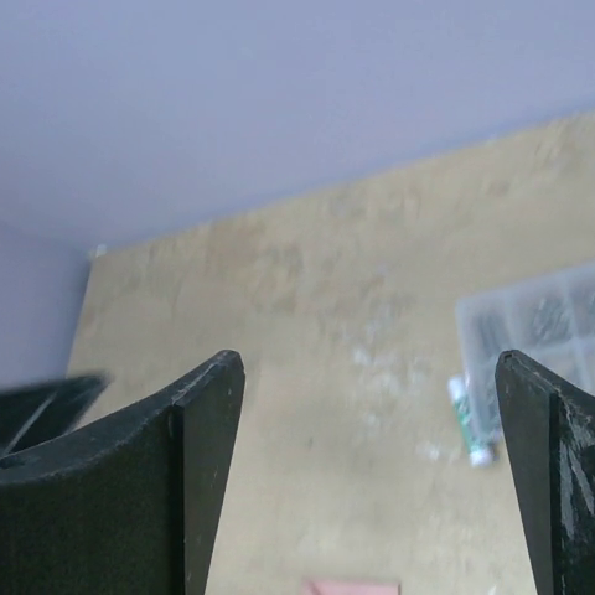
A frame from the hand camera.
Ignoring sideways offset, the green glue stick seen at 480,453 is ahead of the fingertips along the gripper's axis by 154 millimetres.
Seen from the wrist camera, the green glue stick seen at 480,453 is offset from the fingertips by 97 millimetres to the right.
